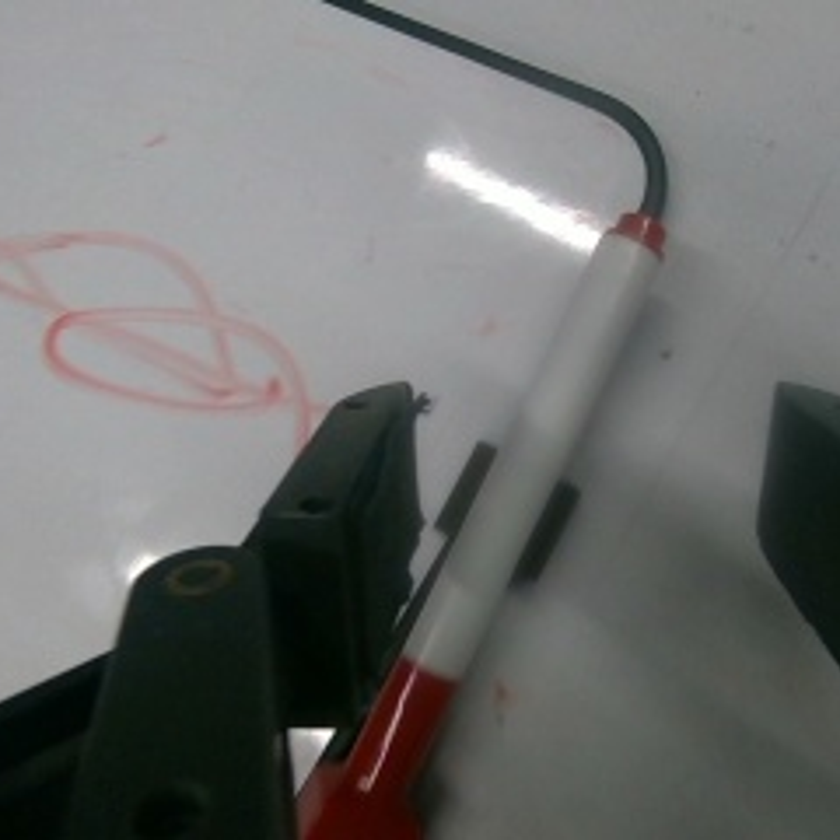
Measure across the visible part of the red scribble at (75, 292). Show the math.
Actual size ≈ 2.8 cm
Opposite edges: (50, 367), (96, 231)
Size in pixels = √((96 − 50)² + (367 − 231)²) = 144 px
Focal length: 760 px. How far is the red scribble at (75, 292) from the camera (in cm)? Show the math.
Distance = focal length × actual size / size in pixels = 760 × 2.8 / 144 = 14.8 cm
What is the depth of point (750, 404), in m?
0.125
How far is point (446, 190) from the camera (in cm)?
13.9
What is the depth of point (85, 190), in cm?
15.3
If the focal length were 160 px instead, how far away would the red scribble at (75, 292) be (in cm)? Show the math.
Distance = focal length × actual size / size in pixels = 160 × 2.8 / 144 = 3.1 cm
